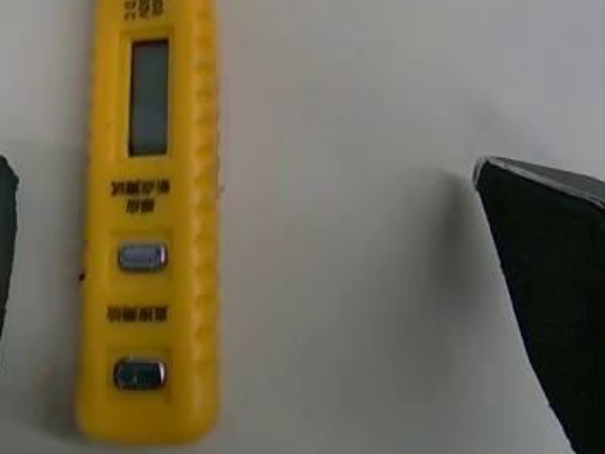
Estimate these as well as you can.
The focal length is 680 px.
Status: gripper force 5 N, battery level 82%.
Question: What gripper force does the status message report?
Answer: 5 N

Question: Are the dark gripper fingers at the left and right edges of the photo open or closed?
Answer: The gripper fingers are open.

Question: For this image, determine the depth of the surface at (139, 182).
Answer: Approximately 9.1 cm

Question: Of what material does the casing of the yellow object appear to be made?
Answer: Hard plastic

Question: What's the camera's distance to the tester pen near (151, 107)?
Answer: Approximately 9.3 cm

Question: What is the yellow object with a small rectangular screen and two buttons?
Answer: It is an electrical tester pen.

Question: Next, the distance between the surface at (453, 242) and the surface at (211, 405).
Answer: Approximately 4.5 cm

